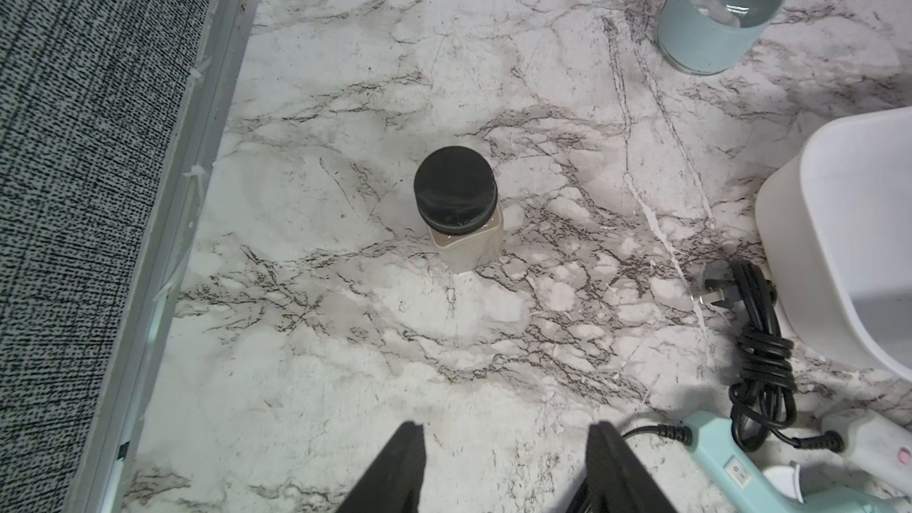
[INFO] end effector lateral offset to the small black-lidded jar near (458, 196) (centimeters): 2 to the left
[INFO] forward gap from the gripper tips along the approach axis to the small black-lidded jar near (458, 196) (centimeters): 10
